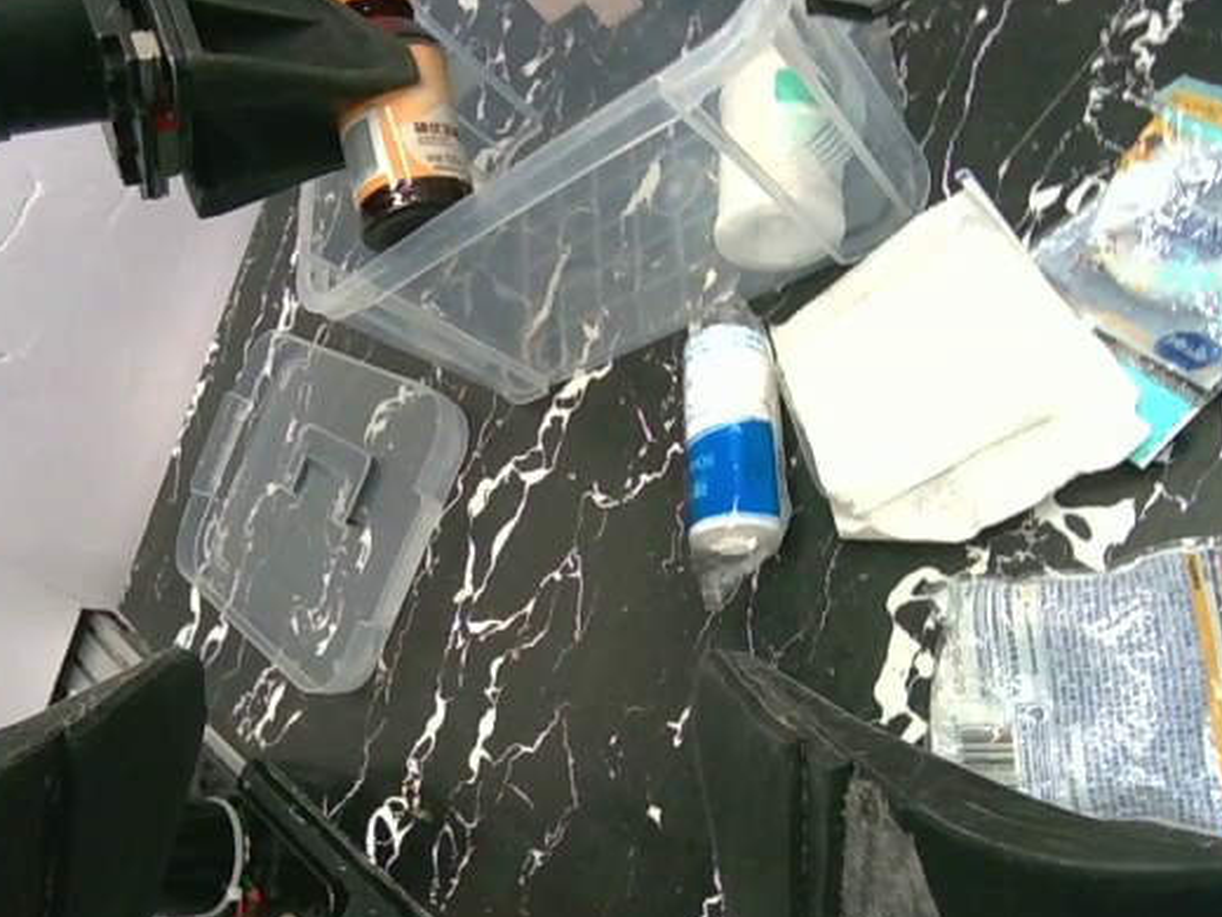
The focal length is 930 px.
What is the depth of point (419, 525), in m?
0.457
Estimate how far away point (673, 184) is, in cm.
30.3
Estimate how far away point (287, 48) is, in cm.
29.7
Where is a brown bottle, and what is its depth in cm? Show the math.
Pixel: (398, 137)
Edges: (339, 125), (451, 100)
Size in the image = √((451 - 339)² + (125 - 100)²) = 115 px
Actual size ≈ 4.1 cm
Depth = focal length · actual size / size in the image = 930 · 4.1 / 115 = 33.2 cm
